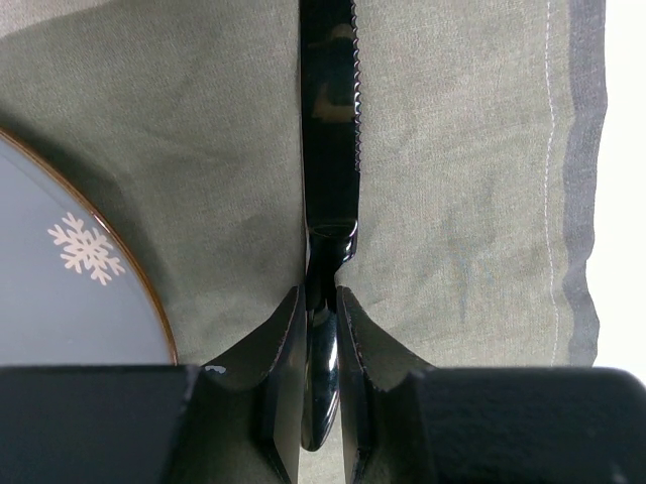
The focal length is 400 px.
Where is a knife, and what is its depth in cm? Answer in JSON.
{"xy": [328, 27], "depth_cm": 11.6}
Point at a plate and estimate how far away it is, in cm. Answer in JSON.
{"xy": [79, 305], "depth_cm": 13.4}
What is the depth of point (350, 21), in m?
0.115
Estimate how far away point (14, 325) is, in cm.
13.8
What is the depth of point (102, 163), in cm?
12.2
